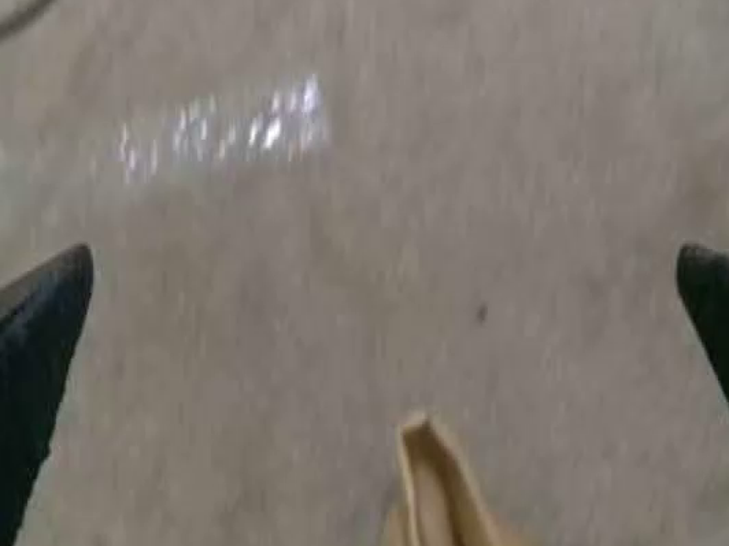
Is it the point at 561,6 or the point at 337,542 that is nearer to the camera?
the point at 337,542

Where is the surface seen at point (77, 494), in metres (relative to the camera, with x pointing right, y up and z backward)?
(-0.151, -0.087, -0.344)

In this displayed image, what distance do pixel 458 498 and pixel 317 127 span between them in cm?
19.0

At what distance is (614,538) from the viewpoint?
32.3cm

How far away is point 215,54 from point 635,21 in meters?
0.262

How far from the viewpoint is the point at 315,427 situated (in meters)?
0.349

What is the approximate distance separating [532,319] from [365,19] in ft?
0.602

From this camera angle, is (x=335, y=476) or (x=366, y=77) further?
(x=366, y=77)

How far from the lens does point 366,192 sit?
39.5 centimetres

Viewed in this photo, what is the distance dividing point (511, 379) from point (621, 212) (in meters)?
0.096

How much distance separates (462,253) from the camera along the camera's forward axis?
1.233ft

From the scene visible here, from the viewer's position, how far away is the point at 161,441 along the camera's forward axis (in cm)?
35.0

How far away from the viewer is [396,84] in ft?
1.370

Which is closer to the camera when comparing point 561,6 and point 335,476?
point 335,476

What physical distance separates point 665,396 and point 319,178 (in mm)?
205

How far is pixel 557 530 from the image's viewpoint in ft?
1.072

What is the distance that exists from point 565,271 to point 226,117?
212 millimetres

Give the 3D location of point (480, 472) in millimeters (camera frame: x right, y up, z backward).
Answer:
(57, -74, -337)

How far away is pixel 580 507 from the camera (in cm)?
32.9

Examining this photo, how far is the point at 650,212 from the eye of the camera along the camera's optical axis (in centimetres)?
37.3

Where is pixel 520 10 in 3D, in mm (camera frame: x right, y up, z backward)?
(98, 125, -425)
